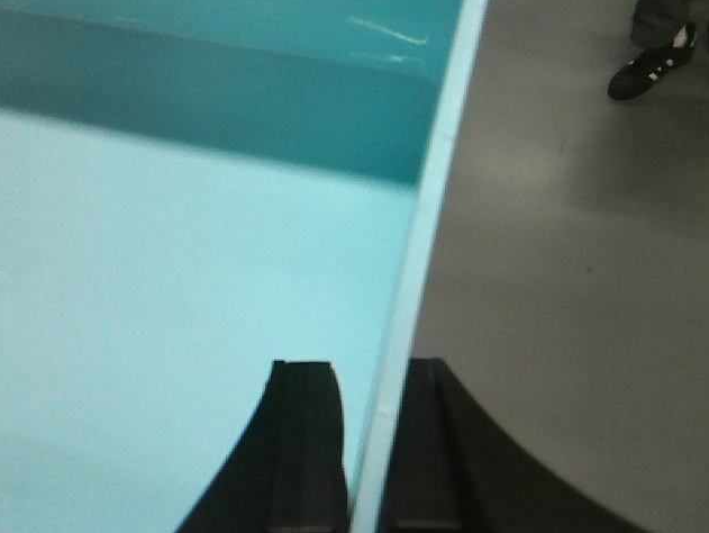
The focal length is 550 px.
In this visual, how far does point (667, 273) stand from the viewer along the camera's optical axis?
1.307 m

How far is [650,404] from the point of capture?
1.219 meters

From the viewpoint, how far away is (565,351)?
1255 millimetres

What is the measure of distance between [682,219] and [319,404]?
4.878 ft

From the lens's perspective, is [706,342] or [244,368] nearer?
[244,368]

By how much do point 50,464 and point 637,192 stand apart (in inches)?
56.95

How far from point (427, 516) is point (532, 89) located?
1.591 m

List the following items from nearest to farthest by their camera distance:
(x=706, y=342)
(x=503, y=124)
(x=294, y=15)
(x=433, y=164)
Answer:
(x=433, y=164) < (x=294, y=15) < (x=706, y=342) < (x=503, y=124)

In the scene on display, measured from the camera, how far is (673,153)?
1408 mm

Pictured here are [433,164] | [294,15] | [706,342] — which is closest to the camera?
[433,164]

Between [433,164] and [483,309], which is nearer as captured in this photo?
[433,164]

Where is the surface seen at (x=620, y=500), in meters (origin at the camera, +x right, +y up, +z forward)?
(0.543, -0.478, 1.163)

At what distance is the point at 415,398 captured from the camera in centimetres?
10.1

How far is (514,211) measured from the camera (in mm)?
1377

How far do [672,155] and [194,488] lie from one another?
5.014ft

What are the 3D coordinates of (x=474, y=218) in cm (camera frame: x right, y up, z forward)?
(29.9, 11.9, 137.9)

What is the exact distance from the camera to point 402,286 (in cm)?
12.1

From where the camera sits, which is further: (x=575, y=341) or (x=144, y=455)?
(x=575, y=341)

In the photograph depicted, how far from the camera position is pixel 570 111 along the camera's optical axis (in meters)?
1.473

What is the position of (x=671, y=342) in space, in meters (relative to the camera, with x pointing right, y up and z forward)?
(0.704, -0.168, 1.254)

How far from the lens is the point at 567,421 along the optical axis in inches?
47.68

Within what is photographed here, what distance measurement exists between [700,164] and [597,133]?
0.838ft

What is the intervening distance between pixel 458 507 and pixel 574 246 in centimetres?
134.8
